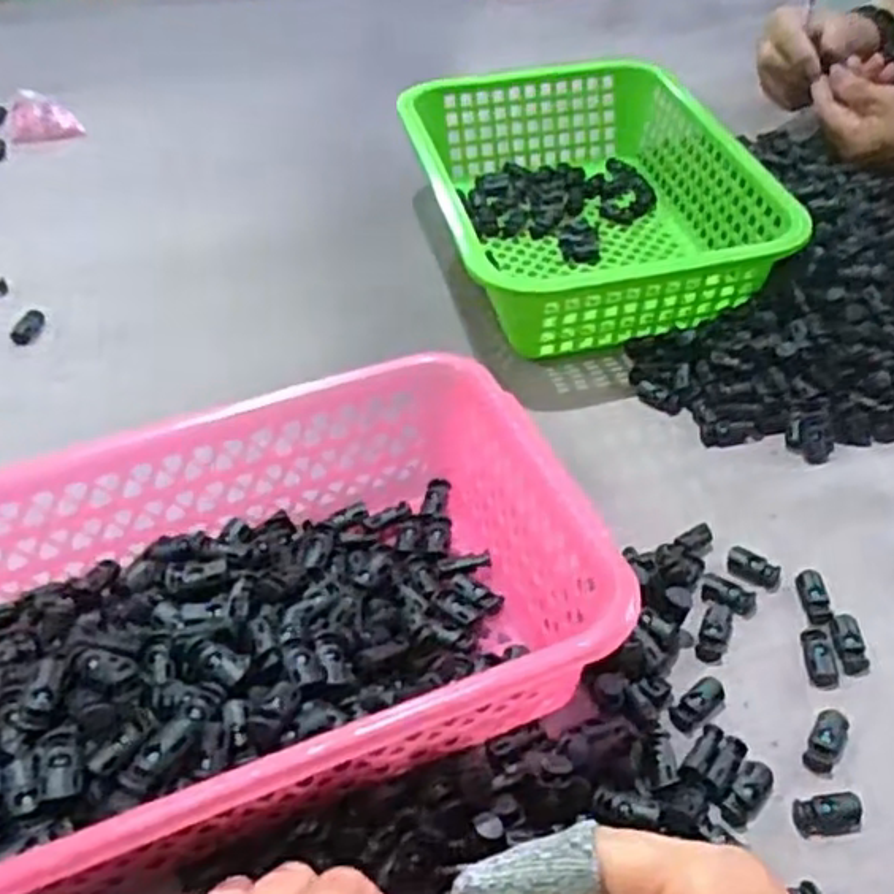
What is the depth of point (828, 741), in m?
0.42
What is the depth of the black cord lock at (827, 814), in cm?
40.3
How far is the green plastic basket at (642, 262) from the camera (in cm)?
70.9
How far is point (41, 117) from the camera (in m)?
0.84
